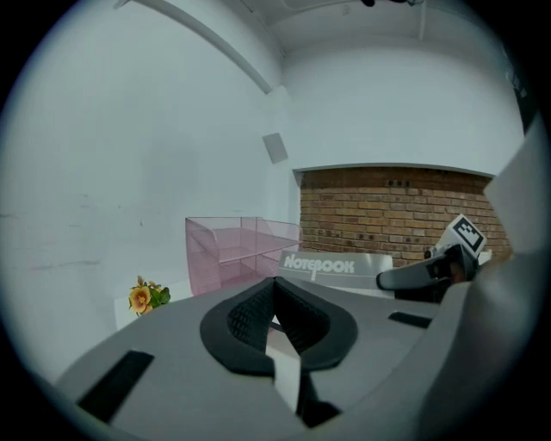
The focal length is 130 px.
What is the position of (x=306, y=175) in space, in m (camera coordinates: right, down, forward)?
(0.274, -0.368, 1.062)

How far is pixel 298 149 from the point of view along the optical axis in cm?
91.6

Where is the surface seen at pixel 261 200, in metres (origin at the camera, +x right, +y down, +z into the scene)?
(-0.089, -0.126, 0.895)

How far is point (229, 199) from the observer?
667 mm

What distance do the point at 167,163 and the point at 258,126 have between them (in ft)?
2.294

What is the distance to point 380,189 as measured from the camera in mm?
763

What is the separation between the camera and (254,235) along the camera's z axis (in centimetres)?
50.8

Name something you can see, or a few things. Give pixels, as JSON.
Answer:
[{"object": "organizer", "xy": [238, 251]}]

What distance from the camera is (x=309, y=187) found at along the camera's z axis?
1.048m

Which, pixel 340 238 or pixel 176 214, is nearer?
pixel 176 214

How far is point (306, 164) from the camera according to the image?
891 mm

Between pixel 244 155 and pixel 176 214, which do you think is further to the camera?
pixel 244 155

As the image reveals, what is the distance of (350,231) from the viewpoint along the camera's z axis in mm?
879

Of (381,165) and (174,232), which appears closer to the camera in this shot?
(174,232)

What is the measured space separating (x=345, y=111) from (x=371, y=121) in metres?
0.203

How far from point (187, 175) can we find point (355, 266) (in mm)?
618

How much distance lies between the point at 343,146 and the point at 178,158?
95.1 cm

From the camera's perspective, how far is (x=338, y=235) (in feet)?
3.034
